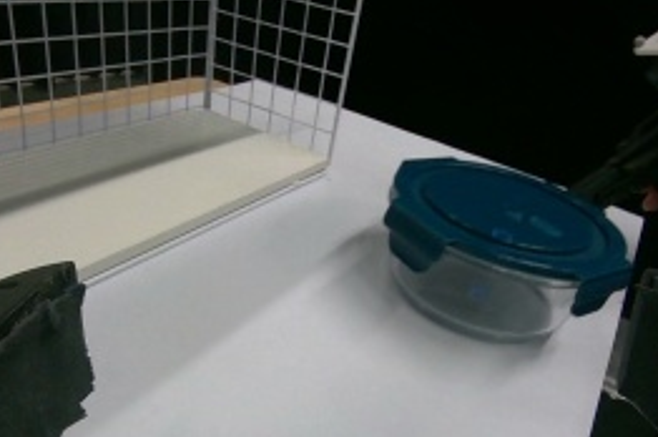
Scanning this image right to left, as in Arabic, would you reach the dark blue lid after or before the centre?
=> before
After mirroring the image top-to-bottom, is the dark blue lid on the left or right side?
=> right
Is a rightward sweep from the image centre the one that risks meeting the container seen at x=506, y=247?
=> yes
